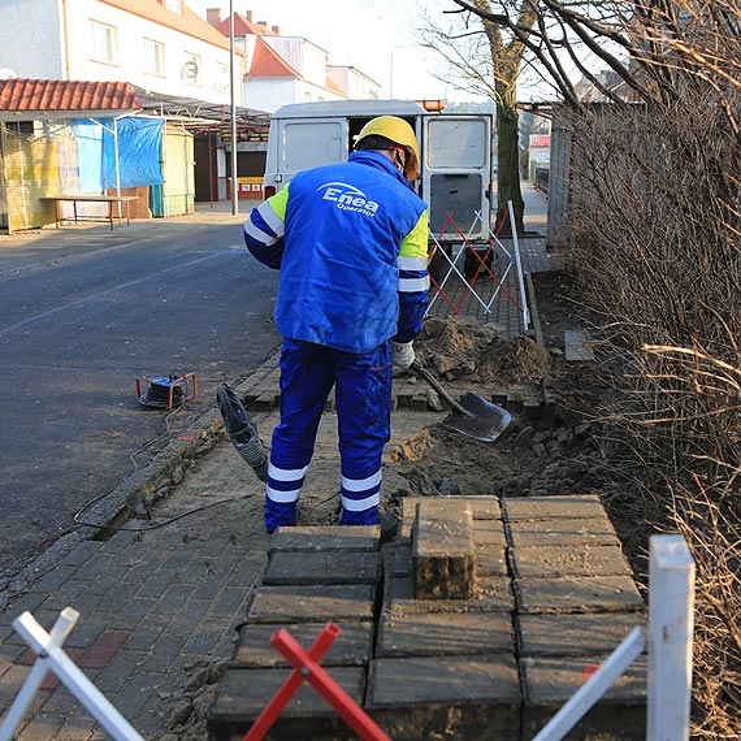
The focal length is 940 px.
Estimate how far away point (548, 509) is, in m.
3.157
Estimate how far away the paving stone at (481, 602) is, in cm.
254.9
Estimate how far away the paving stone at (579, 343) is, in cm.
878.1
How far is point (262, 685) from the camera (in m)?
2.230
